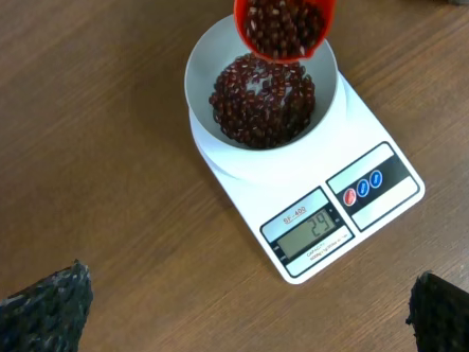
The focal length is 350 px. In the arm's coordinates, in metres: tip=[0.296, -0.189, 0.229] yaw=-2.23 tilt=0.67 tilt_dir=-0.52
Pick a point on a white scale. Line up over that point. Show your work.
White scale: pixel (311, 215)
Spot straight below the gripper: (282, 256)
Offset right in the picture ≈ 0.027 m
Offset up in the picture ≈ 0.036 m
Picture right, in the arm's axes = (cos(yaw), sin(yaw)) = (cos(-2.23), sin(-2.23)) = (-0.612, -0.790)
Picture up, in the arm's axes = (-sin(yaw), cos(yaw)) = (0.790, -0.612)
Move = offset right * picture right + offset up * picture up = 0.027 * (-0.612, -0.790) + 0.036 * (0.790, -0.612) = (0.012, -0.043) m
Target = tip + move = (0.296, -0.189) + (0.012, -0.043) = (0.308, -0.232) m
Length of the move = sqrt(0.012^2 + (-0.043)^2) = 0.045 m
Already lined up (within 0.02 m)? 0.045 >= 0.02, so no
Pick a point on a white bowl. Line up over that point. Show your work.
White bowl: pixel (250, 163)
Spot straight below the gripper: (282, 256)
Offset right in the picture ≈ -0.027 m
Offset up in the picture ≈ 0.080 m
Picture right, in the arm's axes = (cos(yaw), sin(yaw)) = (cos(-2.23), sin(-2.23)) = (-0.612, -0.790)
Picture up, in the arm's axes = (-sin(yaw), cos(yaw)) = (0.790, -0.612)
Move = offset right * picture right + offset up * picture up = -0.027 * (-0.612, -0.790) + 0.080 * (0.790, -0.612) = (0.080, -0.028) m
Target = tip + move = (0.296, -0.189) + (0.080, -0.028) = (0.376, -0.217) m
Length of the move = sqrt(0.080^2 + (-0.028)^2) = 0.085 m
Already lined up (within 0.02 m)? 0.085 >= 0.02, so no
